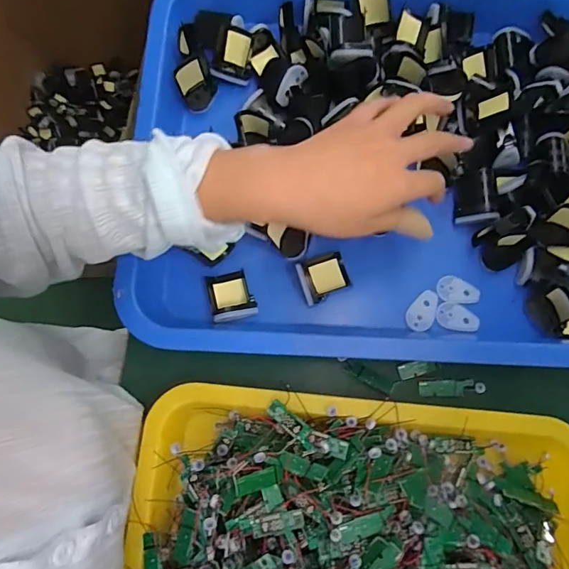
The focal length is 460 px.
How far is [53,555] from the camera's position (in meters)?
0.215

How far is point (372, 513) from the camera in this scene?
315 millimetres

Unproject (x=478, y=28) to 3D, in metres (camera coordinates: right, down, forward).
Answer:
(0.181, -0.239, 0.419)

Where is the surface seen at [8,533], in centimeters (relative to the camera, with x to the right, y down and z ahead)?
(-11.8, 10.7, 20.2)

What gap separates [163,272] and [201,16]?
9.85 inches

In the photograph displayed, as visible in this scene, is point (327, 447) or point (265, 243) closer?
point (327, 447)

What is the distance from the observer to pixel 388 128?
0.291 m

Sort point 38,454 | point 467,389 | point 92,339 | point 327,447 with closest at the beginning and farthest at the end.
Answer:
point 38,454 < point 327,447 < point 467,389 < point 92,339

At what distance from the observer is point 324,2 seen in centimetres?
41.4

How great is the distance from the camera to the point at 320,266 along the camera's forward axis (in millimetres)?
385

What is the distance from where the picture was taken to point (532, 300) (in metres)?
0.372

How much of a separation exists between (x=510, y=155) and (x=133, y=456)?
384 millimetres

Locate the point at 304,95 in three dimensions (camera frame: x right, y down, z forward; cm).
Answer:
(1.8, -16.2, 39.5)

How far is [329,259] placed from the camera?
38.7cm

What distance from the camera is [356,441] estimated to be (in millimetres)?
328

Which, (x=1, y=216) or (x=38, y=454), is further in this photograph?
(x=1, y=216)

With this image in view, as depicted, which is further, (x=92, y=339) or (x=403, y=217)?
(x=92, y=339)

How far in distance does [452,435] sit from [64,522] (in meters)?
0.263

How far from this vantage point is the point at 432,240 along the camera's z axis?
1.269 feet

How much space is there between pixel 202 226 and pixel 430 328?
20.3cm

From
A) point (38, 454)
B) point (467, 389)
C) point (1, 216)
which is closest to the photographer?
point (38, 454)

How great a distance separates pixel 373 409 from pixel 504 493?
0.376 feet

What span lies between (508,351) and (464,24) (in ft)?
0.994
